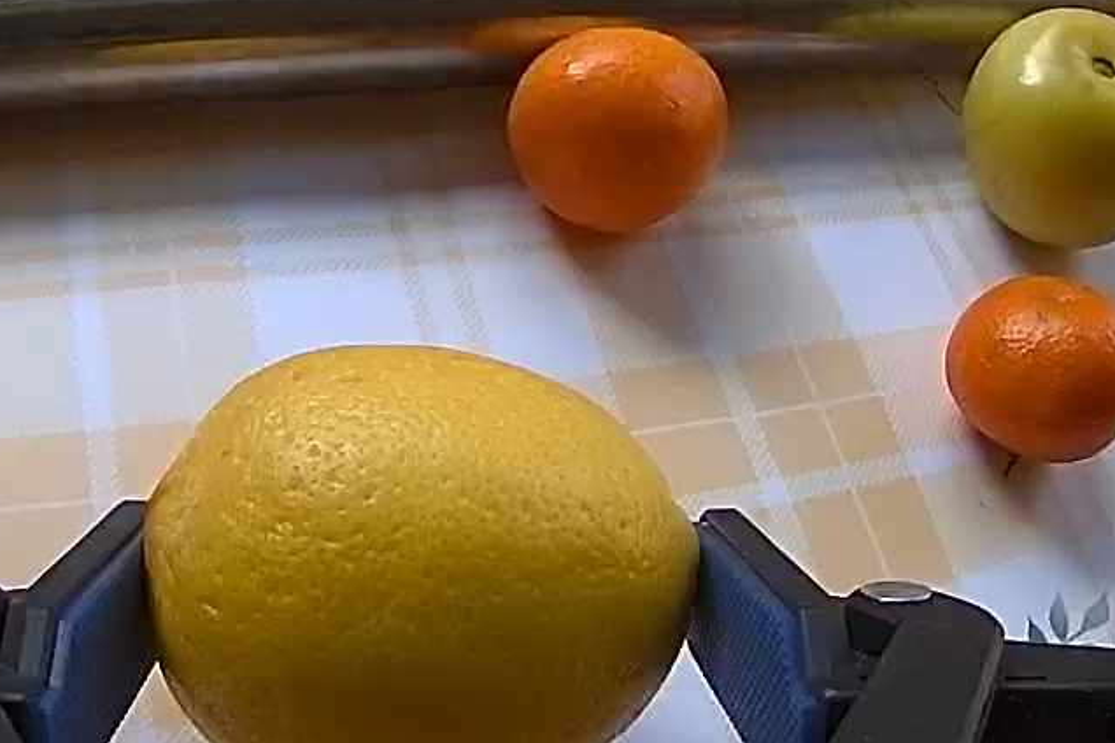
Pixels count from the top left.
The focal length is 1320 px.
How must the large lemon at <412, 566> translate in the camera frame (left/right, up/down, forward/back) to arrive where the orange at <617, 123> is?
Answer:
right: 33 millimetres, up: 48 millimetres, forward: 103 millimetres
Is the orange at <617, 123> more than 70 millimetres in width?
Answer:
no
